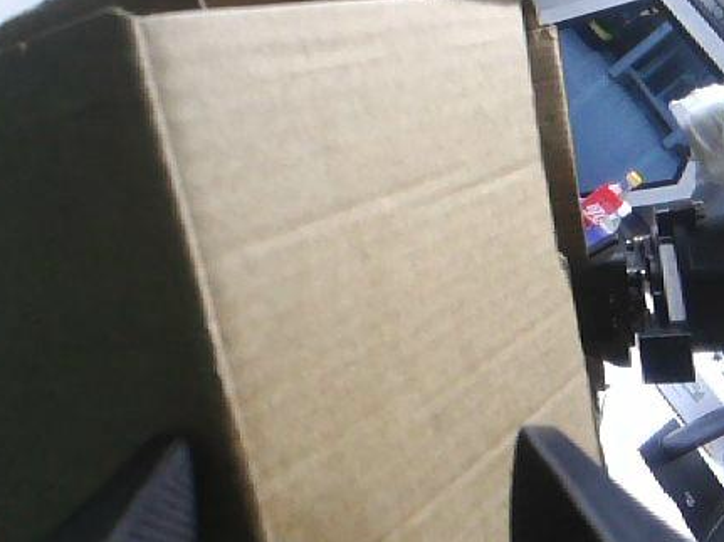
**How far back from the lens is the spot at pixel (278, 187), in millimetres?**
around 125 millimeters

**From where the camera stands, is the spot at pixel (249, 537) or the spot at pixel (101, 527) closer?**
the spot at pixel (101, 527)

**Report the point-to-point distance between the spot at pixel (249, 537) and the spot at pixel (278, 452). I need it in millimetres.**
around 12 millimeters

**am i right that the spot at pixel (278, 452) is further from camera than the spot at pixel (358, 230)**
no

**how far the spot at pixel (31, 378) from the spot at pixel (279, 192)
I need it in millimetres.**
around 53 millimeters

**Kindly provide the distance between the spot at pixel (278, 187) and the spot at pixel (358, 230). I need it in millimetres.**
around 21 millimeters

**Guess how far the spot at pixel (279, 192) is from the lens. I need it in millimetres.**
around 125 millimeters

**The spot at pixel (31, 378) is how far from the camera, in millimetres?**
around 137 millimeters

